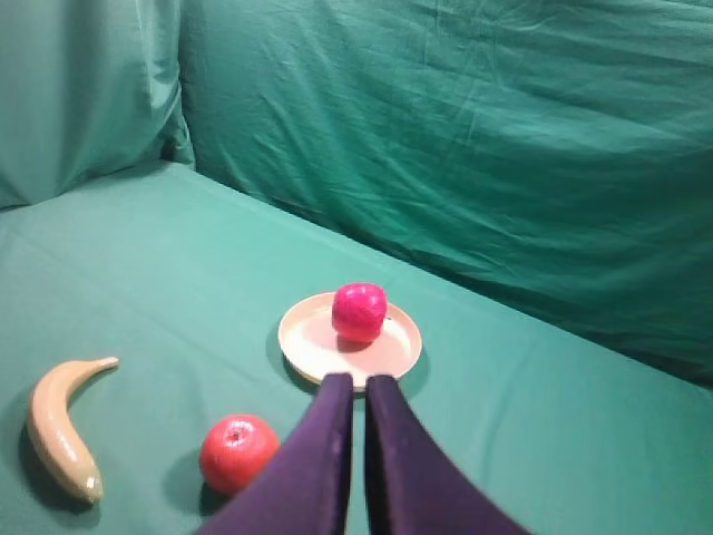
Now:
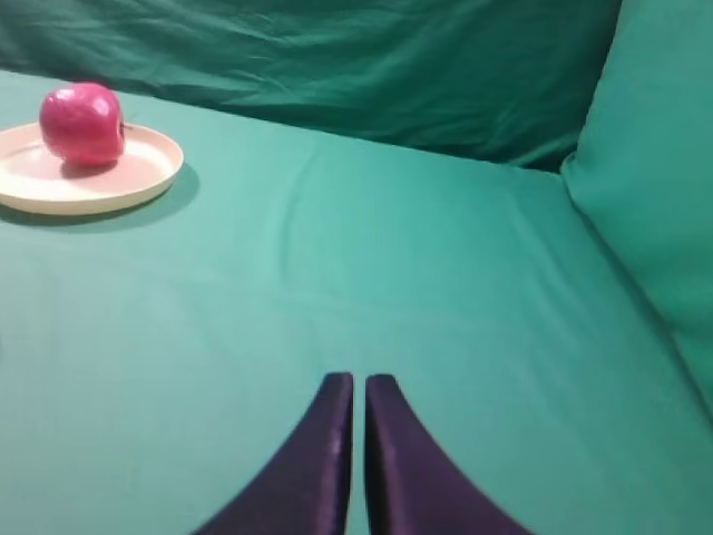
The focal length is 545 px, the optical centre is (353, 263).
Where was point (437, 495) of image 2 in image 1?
on the gripper
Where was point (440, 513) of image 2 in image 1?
on the gripper
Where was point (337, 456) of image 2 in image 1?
on the gripper
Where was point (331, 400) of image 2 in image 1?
on the gripper
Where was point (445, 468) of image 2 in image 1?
on the gripper
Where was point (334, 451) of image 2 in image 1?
on the gripper
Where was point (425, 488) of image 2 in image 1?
on the gripper
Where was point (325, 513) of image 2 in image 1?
on the gripper
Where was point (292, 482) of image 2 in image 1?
on the gripper
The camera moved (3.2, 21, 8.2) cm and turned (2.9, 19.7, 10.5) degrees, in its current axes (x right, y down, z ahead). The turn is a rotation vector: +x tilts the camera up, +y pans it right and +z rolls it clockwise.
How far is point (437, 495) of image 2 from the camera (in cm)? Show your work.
In image 1: it moves with the camera, so can't triangulate
Estimated depth: about 7.4 cm
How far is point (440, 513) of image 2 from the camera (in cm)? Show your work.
In image 1: it moves with the camera, so can't triangulate
Estimated depth: about 7.0 cm
